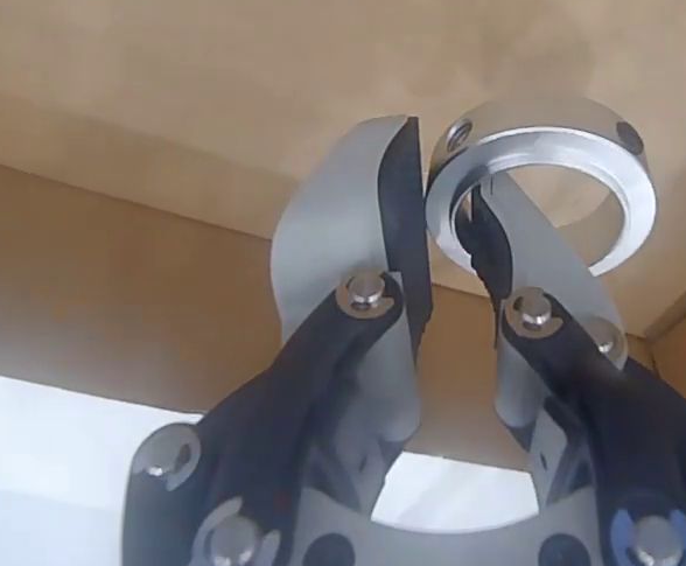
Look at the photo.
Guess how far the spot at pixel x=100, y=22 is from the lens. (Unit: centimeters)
14.6
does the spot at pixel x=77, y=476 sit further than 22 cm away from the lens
yep
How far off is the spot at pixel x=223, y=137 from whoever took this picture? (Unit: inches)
6.6
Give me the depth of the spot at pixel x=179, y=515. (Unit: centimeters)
7.8
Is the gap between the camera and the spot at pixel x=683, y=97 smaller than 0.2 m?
yep
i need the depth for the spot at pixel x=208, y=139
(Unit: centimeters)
17.0
